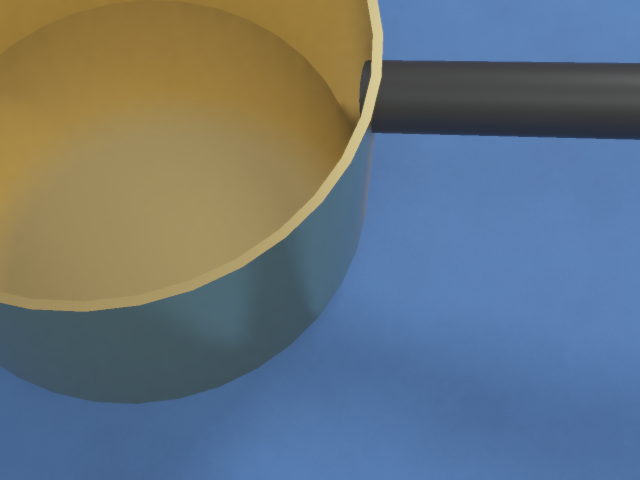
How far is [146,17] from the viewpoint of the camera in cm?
48.2

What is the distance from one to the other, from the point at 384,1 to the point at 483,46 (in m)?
0.043

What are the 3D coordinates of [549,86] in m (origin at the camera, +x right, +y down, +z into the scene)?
(0.065, -0.043, 0.352)

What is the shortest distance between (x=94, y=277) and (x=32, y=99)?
0.078 meters

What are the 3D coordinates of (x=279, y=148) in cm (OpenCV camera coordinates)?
(-1.5, -3.4, 45.8)

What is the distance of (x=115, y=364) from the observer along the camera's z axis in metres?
0.380

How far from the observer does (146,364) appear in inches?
15.12

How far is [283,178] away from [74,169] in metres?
0.077

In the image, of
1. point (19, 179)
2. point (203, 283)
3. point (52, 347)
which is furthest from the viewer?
point (19, 179)

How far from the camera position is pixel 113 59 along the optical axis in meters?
0.474

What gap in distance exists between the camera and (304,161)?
1.495 feet

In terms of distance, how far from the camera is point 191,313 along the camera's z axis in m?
0.353

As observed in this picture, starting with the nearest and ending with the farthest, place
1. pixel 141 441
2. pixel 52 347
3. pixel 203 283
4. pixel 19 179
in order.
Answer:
pixel 203 283 < pixel 52 347 < pixel 141 441 < pixel 19 179

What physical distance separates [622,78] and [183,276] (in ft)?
0.558

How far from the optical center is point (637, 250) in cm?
44.4

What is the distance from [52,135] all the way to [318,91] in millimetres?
100

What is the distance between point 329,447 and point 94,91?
16.2 centimetres

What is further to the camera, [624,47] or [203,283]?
[624,47]

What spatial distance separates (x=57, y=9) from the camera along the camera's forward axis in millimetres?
477

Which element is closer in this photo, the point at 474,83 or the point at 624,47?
the point at 474,83

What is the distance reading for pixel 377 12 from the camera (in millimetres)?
373

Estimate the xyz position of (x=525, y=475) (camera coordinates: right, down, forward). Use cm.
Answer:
(6.8, 7.8, 41.1)

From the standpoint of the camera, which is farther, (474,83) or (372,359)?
(372,359)
